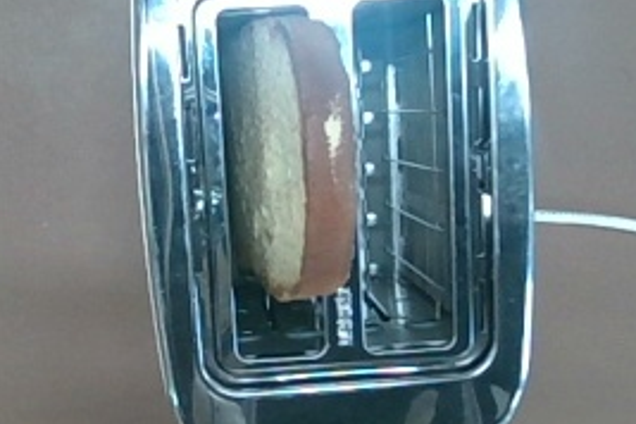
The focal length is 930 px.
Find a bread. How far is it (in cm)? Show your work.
Location: (289, 113)
Opposite edges: (283, 16), (299, 299)
Size in pixels = sqrt((299 - 283)^2 + (299 - 16)^2) = 283 px
Physical size ≈ 10.0 cm
Distance from the camera = focal length * physical size / size in pixels = 930 * 10.0 / 283 = 32.9 cm
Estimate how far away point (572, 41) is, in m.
0.528
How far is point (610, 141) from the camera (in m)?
0.536
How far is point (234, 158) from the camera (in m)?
0.395
